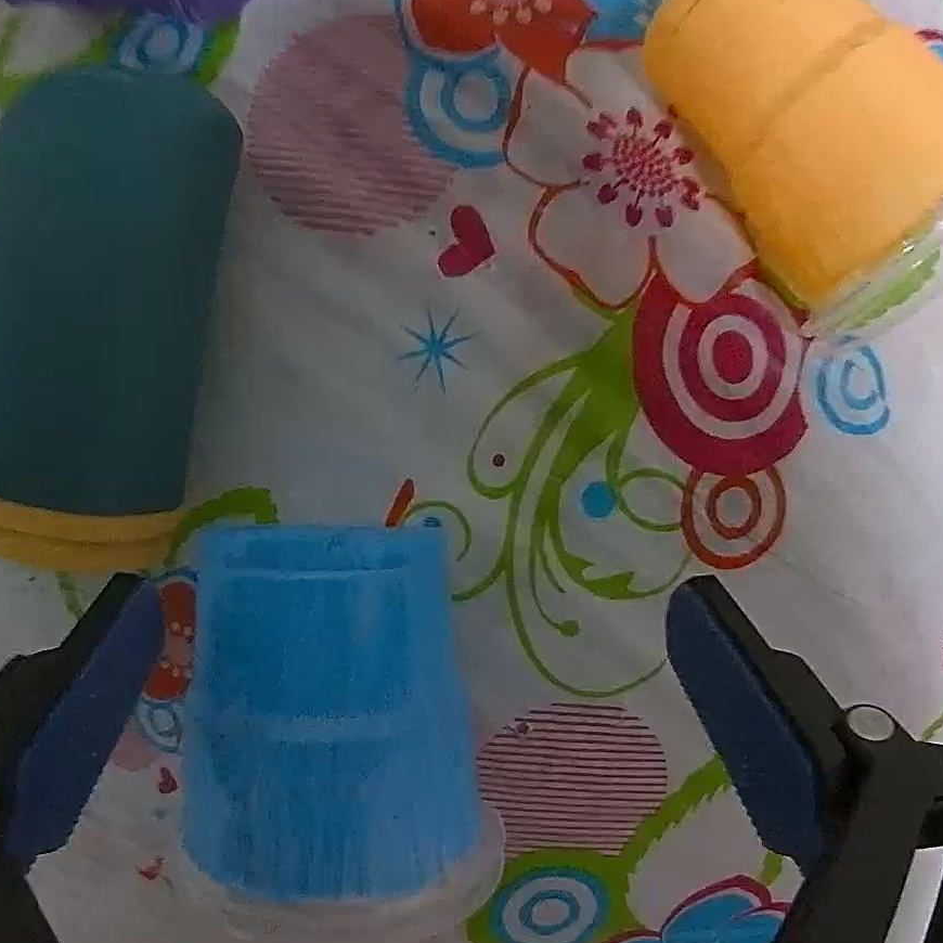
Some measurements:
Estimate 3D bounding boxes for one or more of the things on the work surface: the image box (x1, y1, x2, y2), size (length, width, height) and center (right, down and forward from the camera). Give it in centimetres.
- blue plastic cup: [181, 527, 501, 931]; [7.6, 6.0, 7.0]; [-2.3, 4.7, 13.5] cm

